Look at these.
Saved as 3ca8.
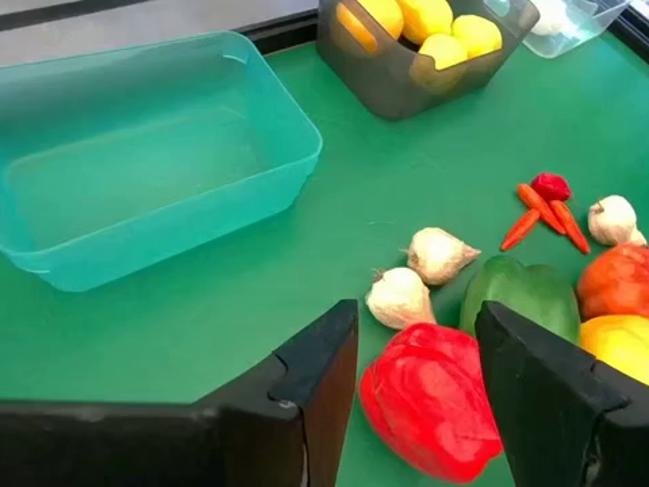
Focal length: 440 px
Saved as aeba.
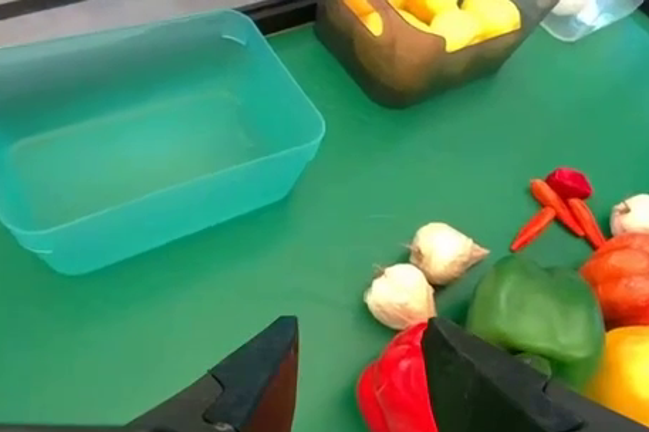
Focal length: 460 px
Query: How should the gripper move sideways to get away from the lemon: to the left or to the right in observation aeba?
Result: Left
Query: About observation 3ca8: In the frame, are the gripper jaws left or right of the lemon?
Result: Left
